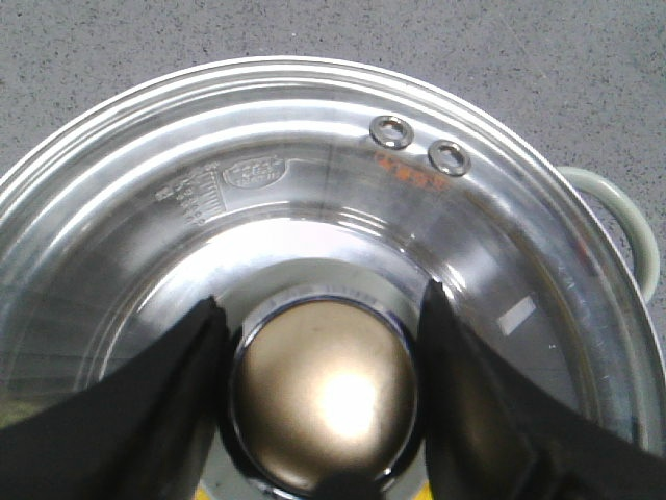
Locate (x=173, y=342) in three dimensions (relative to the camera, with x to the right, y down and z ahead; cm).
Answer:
(-3.0, 2.1, 9.4)

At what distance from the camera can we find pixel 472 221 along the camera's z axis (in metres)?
0.20

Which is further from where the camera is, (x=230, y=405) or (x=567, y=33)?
(x=567, y=33)

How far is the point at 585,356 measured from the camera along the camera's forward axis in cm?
18.1

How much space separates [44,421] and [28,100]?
1.096 ft

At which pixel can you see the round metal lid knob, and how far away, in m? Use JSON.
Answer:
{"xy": [324, 384], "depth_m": 0.104}

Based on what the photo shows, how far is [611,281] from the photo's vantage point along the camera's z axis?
0.18 metres

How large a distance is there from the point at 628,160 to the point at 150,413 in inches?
15.17

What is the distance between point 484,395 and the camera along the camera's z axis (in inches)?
3.37

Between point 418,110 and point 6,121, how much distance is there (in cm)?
28.3

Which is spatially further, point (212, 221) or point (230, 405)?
point (212, 221)

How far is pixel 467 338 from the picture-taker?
0.327ft

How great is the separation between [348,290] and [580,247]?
0.11m

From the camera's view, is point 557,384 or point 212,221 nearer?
point 557,384

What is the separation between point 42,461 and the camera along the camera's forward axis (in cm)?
6.1

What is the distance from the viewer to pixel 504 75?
0.39 metres

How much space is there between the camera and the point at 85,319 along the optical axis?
0.643 feet

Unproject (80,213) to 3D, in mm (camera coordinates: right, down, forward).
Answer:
(-89, -5, 181)
